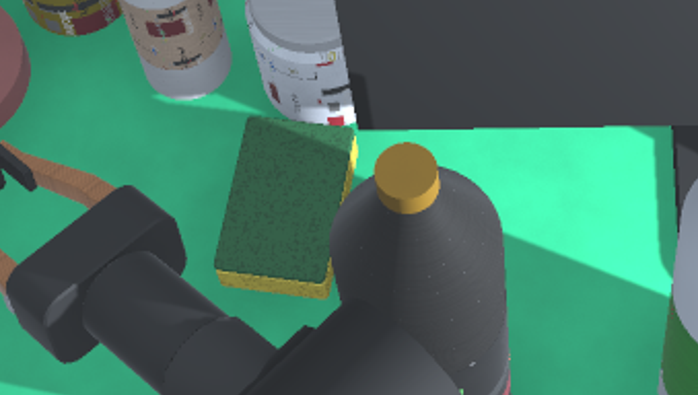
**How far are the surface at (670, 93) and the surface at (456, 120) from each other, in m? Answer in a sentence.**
The distance of the surface at (670, 93) from the surface at (456, 120) is about 0.13 m.

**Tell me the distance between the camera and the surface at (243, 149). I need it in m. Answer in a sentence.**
From the viewpoint of this photo, the surface at (243, 149) is 1.25 m away.

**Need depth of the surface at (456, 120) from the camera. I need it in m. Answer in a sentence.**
The surface at (456, 120) has a depth from the camera of 1.18 m.

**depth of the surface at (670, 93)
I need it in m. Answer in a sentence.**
From the lens, the surface at (670, 93) is about 1.14 m away.

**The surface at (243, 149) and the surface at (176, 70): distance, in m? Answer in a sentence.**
As the crow flies, the surface at (243, 149) to the surface at (176, 70) is 0.07 m.

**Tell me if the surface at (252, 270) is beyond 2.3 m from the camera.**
Nope

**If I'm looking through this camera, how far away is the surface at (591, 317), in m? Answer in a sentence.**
From where the picture was taken, the surface at (591, 317) is about 1.21 m away.

